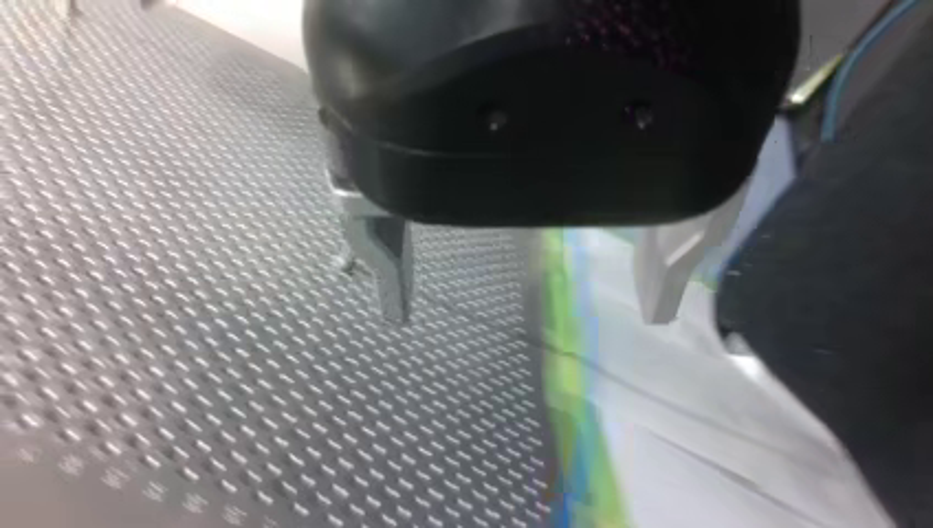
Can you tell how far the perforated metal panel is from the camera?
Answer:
430 millimetres.
